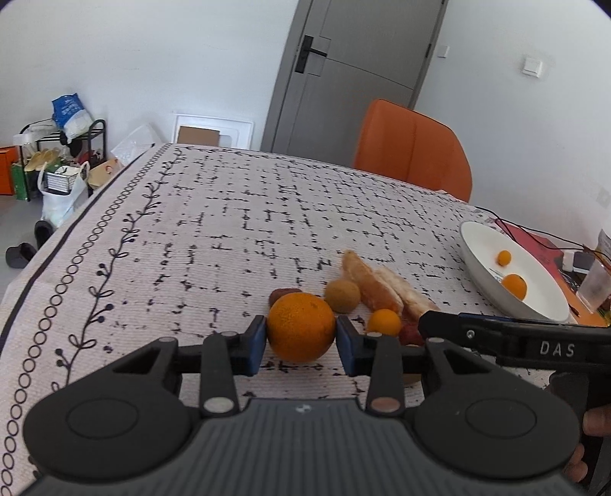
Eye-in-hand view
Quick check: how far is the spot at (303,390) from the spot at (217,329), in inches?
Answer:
2.6 in
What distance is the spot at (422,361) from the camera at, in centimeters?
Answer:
8.9 cm
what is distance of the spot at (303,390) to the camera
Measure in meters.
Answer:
0.154 m
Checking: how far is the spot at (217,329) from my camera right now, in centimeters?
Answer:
17.1 cm
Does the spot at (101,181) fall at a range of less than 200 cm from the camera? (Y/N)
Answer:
Y
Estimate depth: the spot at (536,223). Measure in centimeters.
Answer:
79.0 cm
